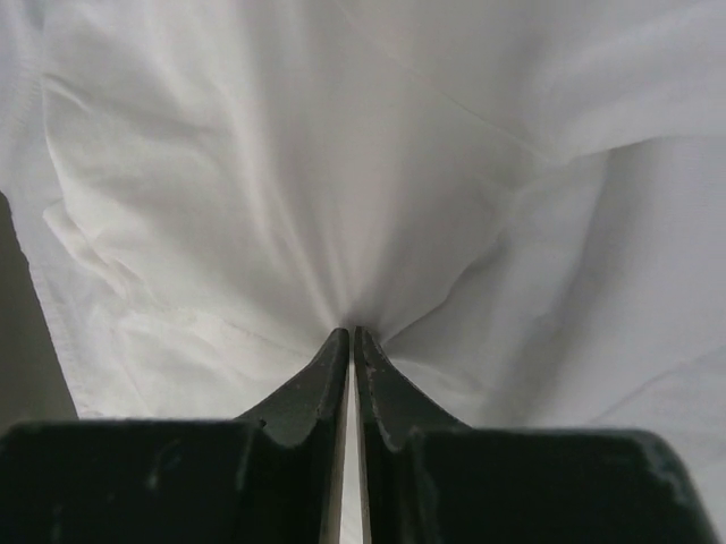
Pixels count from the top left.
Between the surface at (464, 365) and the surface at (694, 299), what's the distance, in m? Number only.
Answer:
0.062
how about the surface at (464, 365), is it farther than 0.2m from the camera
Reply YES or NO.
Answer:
NO
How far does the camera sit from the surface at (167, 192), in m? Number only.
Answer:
0.156
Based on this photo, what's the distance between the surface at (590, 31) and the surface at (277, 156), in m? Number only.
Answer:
0.090
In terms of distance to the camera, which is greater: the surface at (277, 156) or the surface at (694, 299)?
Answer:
surface at (277, 156)
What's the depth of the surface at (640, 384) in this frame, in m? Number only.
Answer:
0.119
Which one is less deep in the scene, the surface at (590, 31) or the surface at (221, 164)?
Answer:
surface at (590, 31)
